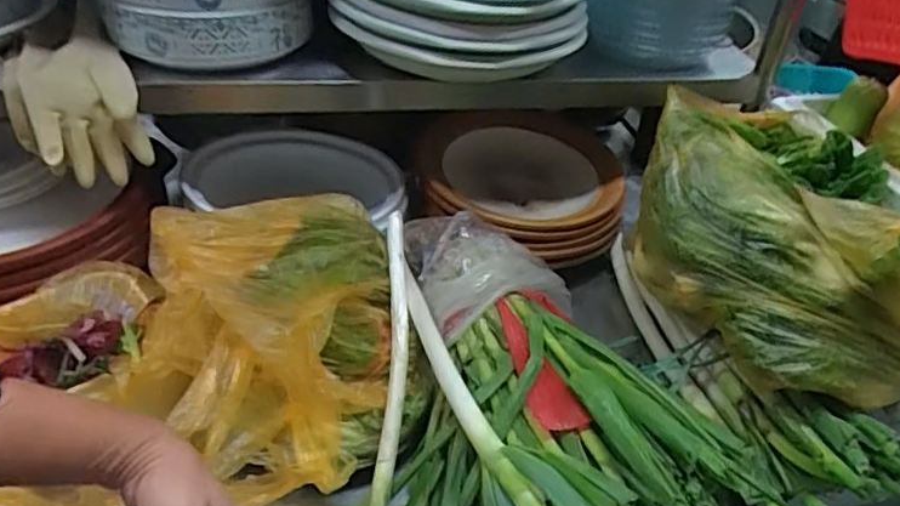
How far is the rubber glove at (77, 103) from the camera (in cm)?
82.2
